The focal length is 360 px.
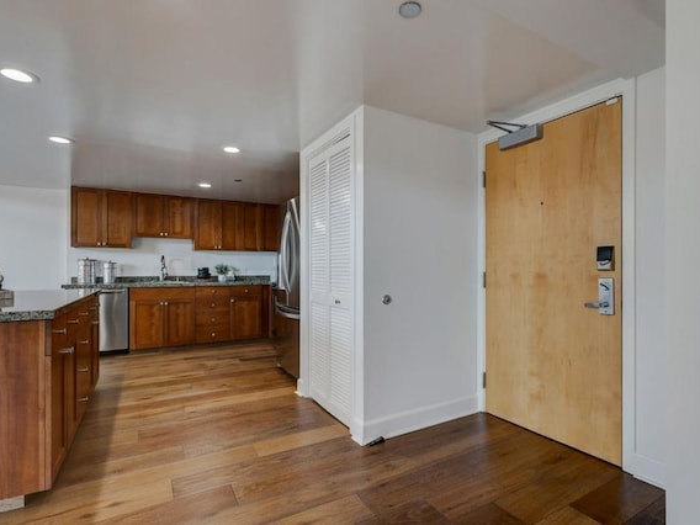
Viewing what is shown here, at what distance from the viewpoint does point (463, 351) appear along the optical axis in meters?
2.75

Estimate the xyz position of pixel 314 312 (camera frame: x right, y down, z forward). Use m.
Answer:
(-0.29, 0.41, 3.02)

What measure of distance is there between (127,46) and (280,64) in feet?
2.31

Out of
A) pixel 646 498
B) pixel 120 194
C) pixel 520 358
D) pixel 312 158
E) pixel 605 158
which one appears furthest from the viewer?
pixel 120 194

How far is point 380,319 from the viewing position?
7.86ft

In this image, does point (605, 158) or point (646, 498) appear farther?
point (605, 158)

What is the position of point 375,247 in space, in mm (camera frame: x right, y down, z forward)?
(165, -101, 2378)

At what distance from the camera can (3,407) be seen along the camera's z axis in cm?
163

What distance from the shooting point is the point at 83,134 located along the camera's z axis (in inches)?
113

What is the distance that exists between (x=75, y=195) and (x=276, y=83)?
157 inches

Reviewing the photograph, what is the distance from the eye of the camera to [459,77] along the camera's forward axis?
198cm

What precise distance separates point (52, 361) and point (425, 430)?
2.19 metres

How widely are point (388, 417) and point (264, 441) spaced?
32.4 inches

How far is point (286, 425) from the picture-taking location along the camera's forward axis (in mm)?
2580

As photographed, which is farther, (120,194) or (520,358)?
(120,194)

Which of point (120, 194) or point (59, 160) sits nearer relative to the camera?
point (59, 160)

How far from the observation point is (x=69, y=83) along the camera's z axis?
2.06 meters

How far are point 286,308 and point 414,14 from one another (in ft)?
8.86

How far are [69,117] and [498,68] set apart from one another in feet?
9.14

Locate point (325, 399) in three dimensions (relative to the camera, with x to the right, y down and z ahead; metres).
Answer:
(-0.19, 1.07, 2.82)

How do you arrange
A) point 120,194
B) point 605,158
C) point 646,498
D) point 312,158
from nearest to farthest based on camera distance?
1. point 646,498
2. point 605,158
3. point 312,158
4. point 120,194

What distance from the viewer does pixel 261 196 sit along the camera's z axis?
5.33 m

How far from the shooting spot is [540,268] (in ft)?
7.86
